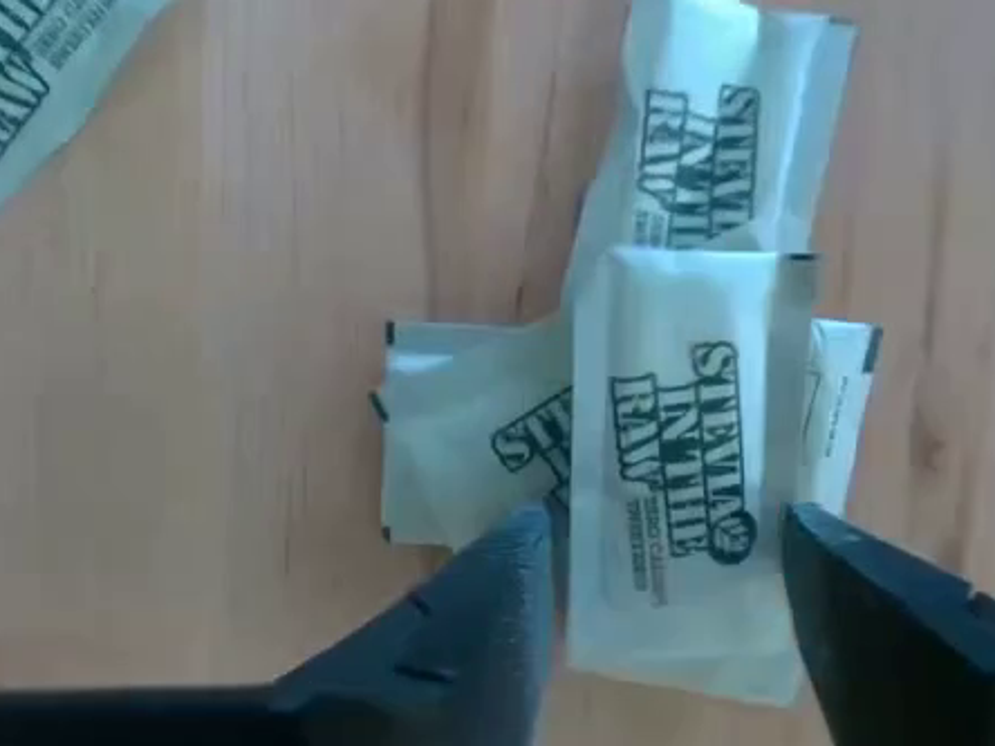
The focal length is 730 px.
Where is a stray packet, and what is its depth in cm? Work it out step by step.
Location: (709, 182)
Edges: (611, 137), (820, 186)
Apparent size = √((820 - 611)² + (186 - 137)²) = 215 px
Physical size ≈ 3.0 cm
Depth = focal length · physical size / apparent size = 730 · 3.0 / 215 = 10.2 cm
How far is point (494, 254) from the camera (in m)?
0.115
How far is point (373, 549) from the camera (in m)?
0.117
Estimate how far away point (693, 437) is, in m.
0.097
